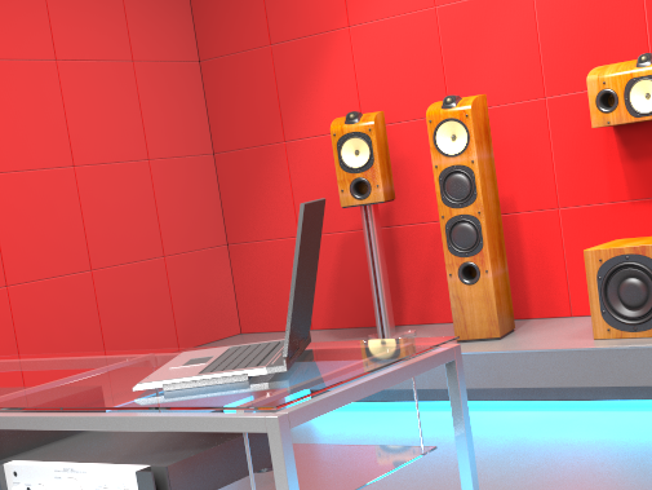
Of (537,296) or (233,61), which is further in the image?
(233,61)

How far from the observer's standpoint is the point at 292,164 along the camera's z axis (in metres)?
6.03

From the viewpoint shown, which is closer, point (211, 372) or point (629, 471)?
point (211, 372)

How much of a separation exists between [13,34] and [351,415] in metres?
2.31

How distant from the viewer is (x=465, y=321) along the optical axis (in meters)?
4.89

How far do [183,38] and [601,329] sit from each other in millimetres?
2924

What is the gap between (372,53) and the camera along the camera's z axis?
18.6 ft

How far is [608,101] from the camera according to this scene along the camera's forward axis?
16.3 feet

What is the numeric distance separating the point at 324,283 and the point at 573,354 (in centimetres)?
192

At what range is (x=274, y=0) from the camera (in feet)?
19.6

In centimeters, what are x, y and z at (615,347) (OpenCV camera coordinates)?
(109, 38, 425)

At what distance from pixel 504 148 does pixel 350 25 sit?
40.5 inches

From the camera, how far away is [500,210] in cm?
500

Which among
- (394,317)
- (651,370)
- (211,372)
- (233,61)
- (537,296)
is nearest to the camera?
(211,372)

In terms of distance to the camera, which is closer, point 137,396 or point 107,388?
point 137,396

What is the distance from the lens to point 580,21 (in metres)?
5.01

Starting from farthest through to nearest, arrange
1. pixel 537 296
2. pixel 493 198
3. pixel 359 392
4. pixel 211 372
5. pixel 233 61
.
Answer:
pixel 233 61
pixel 537 296
pixel 493 198
pixel 211 372
pixel 359 392

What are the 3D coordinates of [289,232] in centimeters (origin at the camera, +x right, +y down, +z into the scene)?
(-19, -7, 609)

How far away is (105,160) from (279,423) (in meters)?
4.20

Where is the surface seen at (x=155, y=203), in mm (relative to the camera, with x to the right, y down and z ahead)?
(-873, -209, 5953)

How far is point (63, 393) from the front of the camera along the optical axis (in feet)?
6.92

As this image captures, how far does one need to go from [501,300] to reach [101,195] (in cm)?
205

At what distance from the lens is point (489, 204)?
488 centimetres
